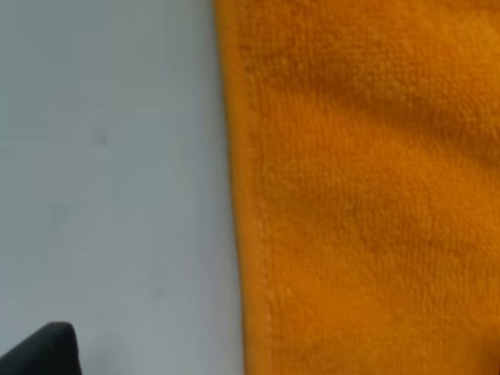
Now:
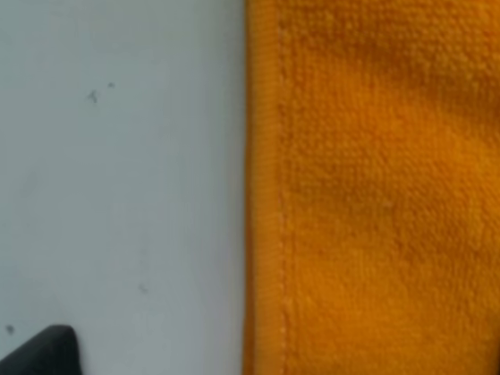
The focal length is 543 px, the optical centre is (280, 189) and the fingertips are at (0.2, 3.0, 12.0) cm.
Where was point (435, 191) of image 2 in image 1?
[387, 193]
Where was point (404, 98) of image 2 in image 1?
[354, 119]
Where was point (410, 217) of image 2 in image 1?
[369, 216]
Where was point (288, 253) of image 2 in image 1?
[268, 253]
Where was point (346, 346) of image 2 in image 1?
[323, 329]
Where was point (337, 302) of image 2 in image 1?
[314, 291]
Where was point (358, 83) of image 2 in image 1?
[314, 110]
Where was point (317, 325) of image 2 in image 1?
[297, 312]
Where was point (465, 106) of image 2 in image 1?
[405, 121]
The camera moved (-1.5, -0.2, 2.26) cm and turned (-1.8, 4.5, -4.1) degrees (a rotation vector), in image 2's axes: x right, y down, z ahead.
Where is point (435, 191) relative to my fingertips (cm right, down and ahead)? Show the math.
In image 1: (387, 193)
Lens distortion: small
Without the rotation = (387, 193) rotated by (1.8, -4.5, 4.1) degrees = (343, 182)
Parallax in x = 343 - 435 = -92 px
Pixels from centre = 343 - 280 = 63 px
Depth = (focal length · move right - pixels from centre · move ahead) / parallax = (543 · (-1.5) - 63 · 2.26) / (-92) = (-814.5 - 142.38) / (-92) = -956.88 / (-92) = 10.4 cm
Right of the camera = (x - centre x) · depth / focal length = (435 - 280) · 10.4 / 543 = 3.0 cm
Down from the camera = (y - centre y) · depth / focal length = (191 - 189) · 10.4 / 543 = 0.0 cm
Offset = (right, down, depth) - fingertips = (3.0, 0.0, 10.4) - (0.2, 3.0, 12.0) = (2.8, -3.0, -1.6) cm
Between the fingers? no
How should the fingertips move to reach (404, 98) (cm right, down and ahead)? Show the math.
In image 1: (354, 119)
Lens distortion: small
Without the rotation = (354, 119) rotated by (1.8, -4.5, 4.1) degrees = (317, 106)
Parallax in x = 317 - 404 = -87 px
Pixels from centre = 317 - 280 = 37 px
Depth = (focal length · move right - pixels from centre · move ahead) / parallax = (543 · (-1.5) - 37 · 2.26) / (-87) = (-814.5 - 83.62) / (-87) = -898.12 / (-87) = 10.3 cm
Right of the camera = (x - centre x) · depth / focal length = (404 - 280) · 10.3 / 543 = 2.4 cm
Down from the camera = (y - centre y) · depth / focal length = (98 - 189) · 10.3 / 543 = -1.7 cm
Offset = (right, down, depth) - fingertips = (2.4, -1.7, 10.3) - (0.2, 3.0, 12.0) = (2.2, -4.7, -1.7) cm
Between the fingers? no
